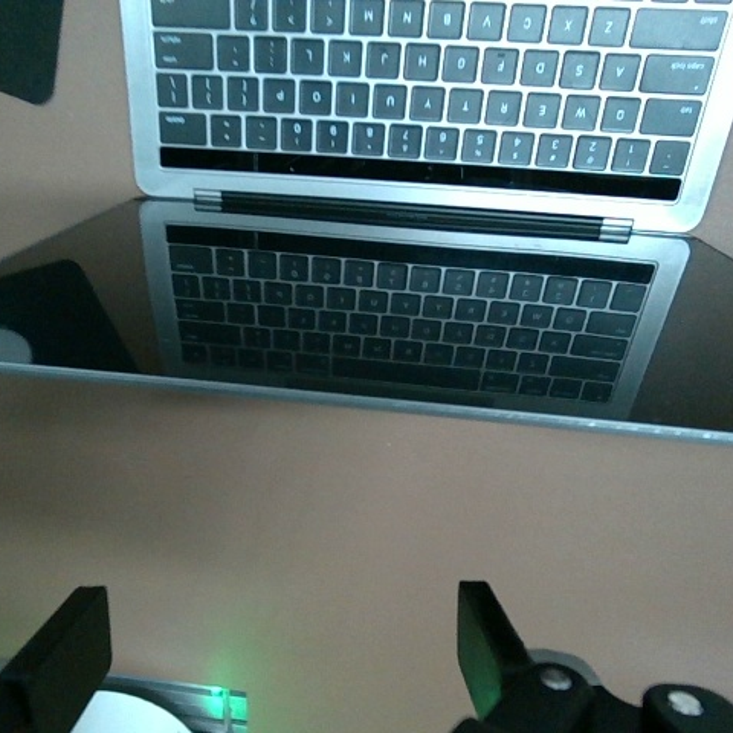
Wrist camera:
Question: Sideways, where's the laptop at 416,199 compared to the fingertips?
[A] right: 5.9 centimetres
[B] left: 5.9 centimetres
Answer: [A]

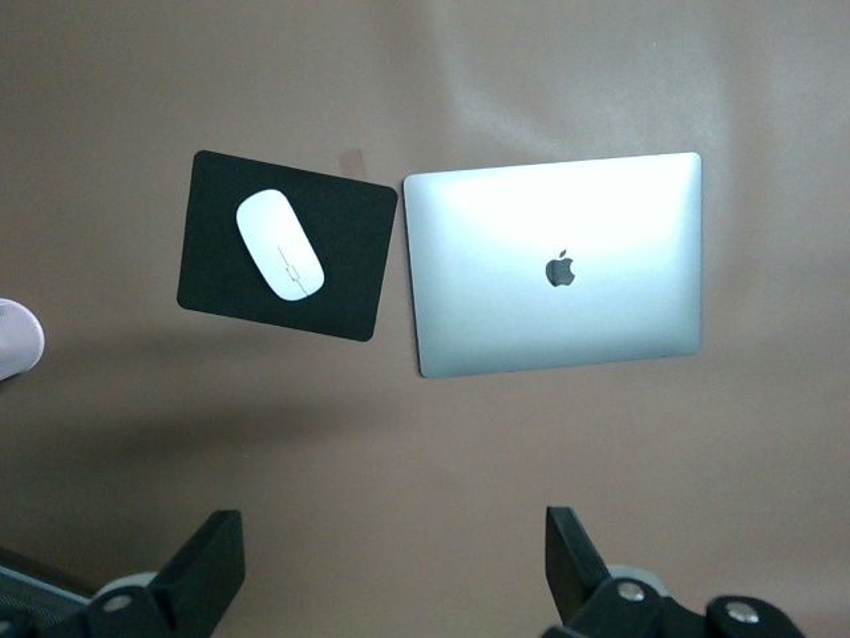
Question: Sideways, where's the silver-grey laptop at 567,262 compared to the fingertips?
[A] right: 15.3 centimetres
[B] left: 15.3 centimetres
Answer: [A]

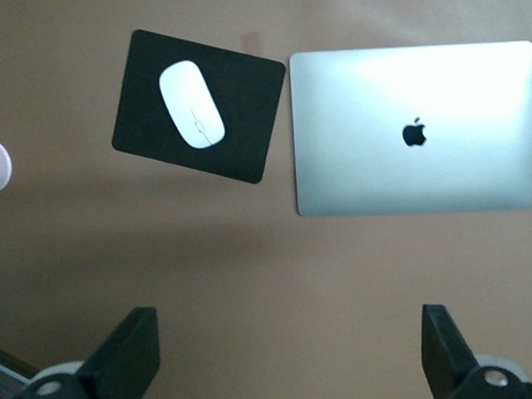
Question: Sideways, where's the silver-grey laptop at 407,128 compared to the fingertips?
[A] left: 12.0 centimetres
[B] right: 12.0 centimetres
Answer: [B]

